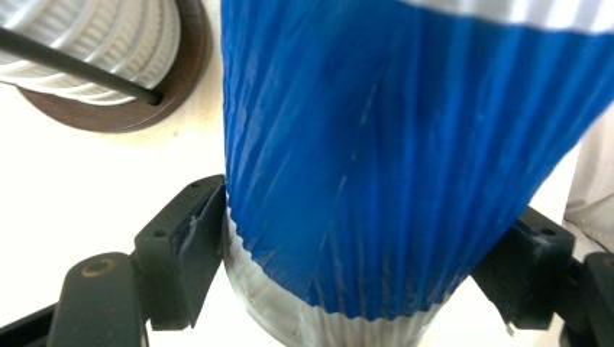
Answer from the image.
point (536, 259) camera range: 56 millimetres
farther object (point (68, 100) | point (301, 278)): point (68, 100)
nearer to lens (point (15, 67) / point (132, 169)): point (15, 67)
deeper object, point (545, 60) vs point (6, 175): point (6, 175)
